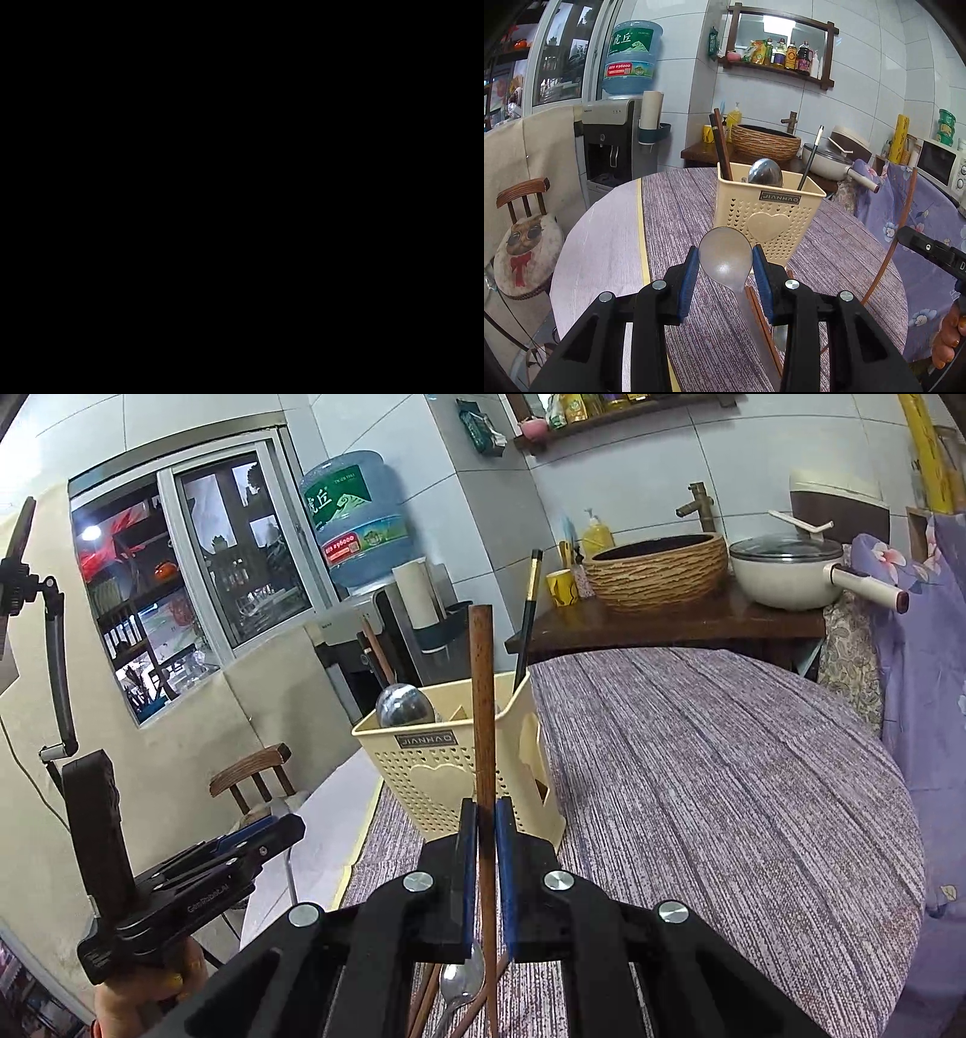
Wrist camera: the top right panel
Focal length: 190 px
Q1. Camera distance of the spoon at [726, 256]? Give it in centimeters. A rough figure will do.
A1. approx. 12 cm

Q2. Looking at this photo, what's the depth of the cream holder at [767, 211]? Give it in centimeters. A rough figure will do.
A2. approx. 22 cm

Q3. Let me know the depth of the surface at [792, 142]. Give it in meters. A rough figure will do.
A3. approx. 0.81 m

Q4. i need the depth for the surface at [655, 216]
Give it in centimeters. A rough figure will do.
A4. approx. 37 cm

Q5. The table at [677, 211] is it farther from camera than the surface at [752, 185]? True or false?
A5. true

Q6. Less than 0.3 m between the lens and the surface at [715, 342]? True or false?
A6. true

